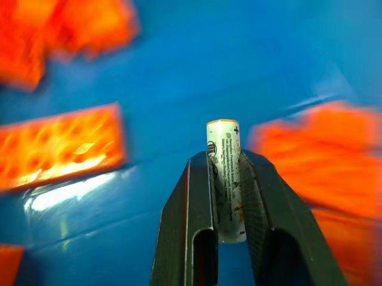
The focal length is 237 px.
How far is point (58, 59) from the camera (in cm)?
13.8
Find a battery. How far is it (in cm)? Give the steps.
Position in the image: (224, 172)
Edges: (222, 119), (230, 242)
Apparent span = √((230 - 222)² + (242 - 119)²) = 123 px
Actual span ≈ 4.8 cm
Depth = focal length · actual span / apparent span = 237 · 4.8 / 123 = 9.2 cm
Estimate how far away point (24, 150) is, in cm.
11.2
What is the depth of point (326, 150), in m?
0.119
